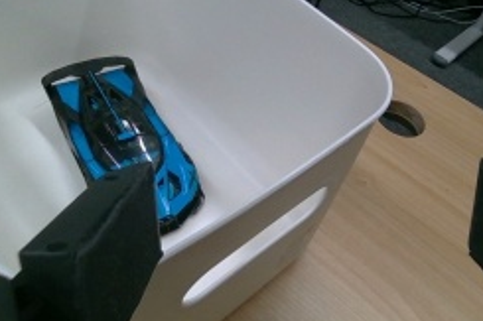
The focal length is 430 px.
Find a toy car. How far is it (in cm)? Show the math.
Location: (119, 136)
Endpoints: (82, 169), (163, 120)
Size in the image = sqrt((163 - 82)^2 + (169 - 120)^2) = 95 px
Real size ≈ 6.3 cm
Distance from the camera = focal length * real size / size in the image = 430 * 6.3 / 95 = 28.5 cm
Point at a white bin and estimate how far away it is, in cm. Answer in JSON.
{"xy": [267, 85], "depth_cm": 27.7}
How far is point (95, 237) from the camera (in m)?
0.062
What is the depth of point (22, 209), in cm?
27.4
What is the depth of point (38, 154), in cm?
30.0
